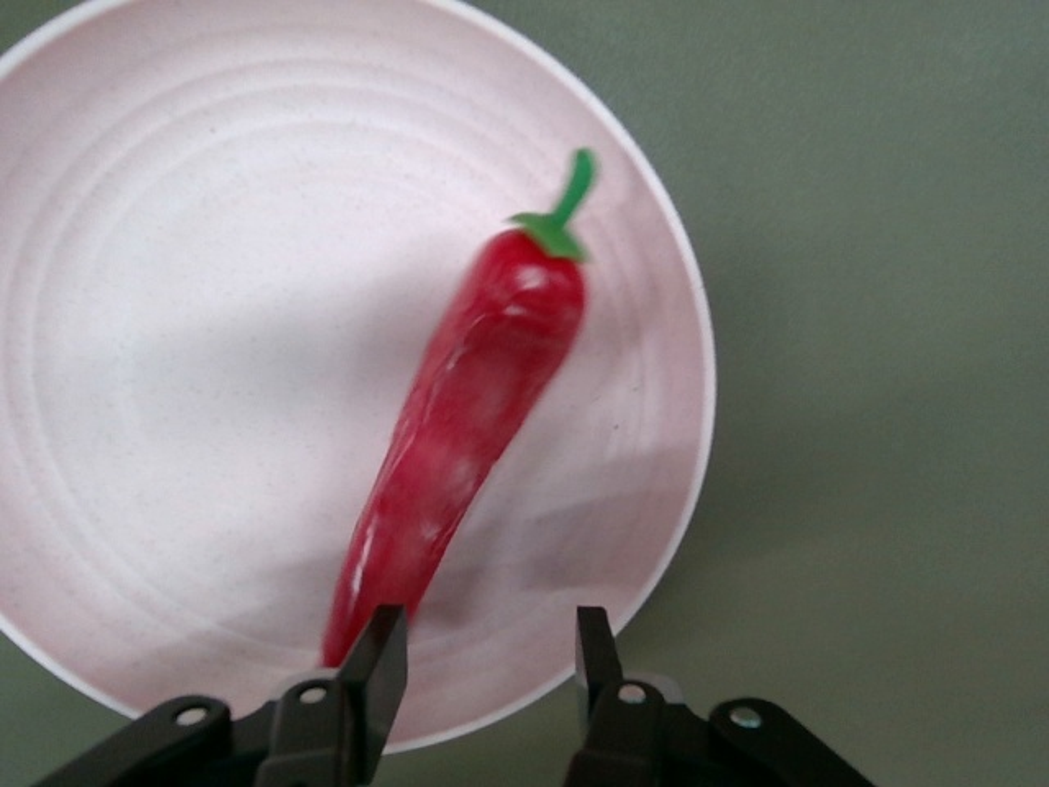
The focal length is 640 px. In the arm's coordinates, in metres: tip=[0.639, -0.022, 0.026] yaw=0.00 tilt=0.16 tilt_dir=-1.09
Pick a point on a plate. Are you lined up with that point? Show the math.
Plate: pixel (253, 189)
Spot straight below the gripper: (488, 597)
Gap right in the picture ≈ -0.056 m
Gap up in the picture ≈ 0.115 m
Picture right, in the arm's axes = (cos(yaw), sin(yaw)) = (cos(0.00), sin(0.00)) = (1.000, 0.000)
Picture up, in the arm's axes = (-sin(yaw), cos(yaw)) = (0.000, 1.000)
Move = gap right × picture right + gap up × picture up = -0.056 × (1.000, 0.000) + 0.115 × (0.000, 1.000) = (-0.056, 0.115) m
Goal = tip + move = (0.639, -0.022) + (-0.056, 0.115) = (0.583, 0.093) m
Distance to move = √((-0.056)² + 0.115²) = 0.128 m
Lined up (within 0.02 m)? 0.128 ≥ 0.02, so no
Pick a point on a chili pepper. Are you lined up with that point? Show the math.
Chili pepper: pixel (508, 328)
Spot straight below the gripper: (488, 597)
Gap right in the picture ≈ 0.007 m
Gap up in the picture ≈ 0.080 m
Picture right, in the arm's axes = (cos(yaw), sin(yaw)) = (cos(0.00), sin(0.00)) = (1.000, 0.000)
Picture up, in the arm's axes = (-sin(yaw), cos(yaw)) = (0.000, 1.000)
Move = gap right × picture right + gap up × picture up = 0.007 × (1.000, 0.000) + 0.080 × (0.000, 1.000) = (0.007, 0.080) m
Goal = tip + move = (0.639, -0.022) + (0.007, 0.080) = (0.646, 0.058) m
Distance to move = √(0.007² + 0.080²) = 0.080 m
Lined up (within 0.02 m)? 0.080 ≥ 0.02, so no
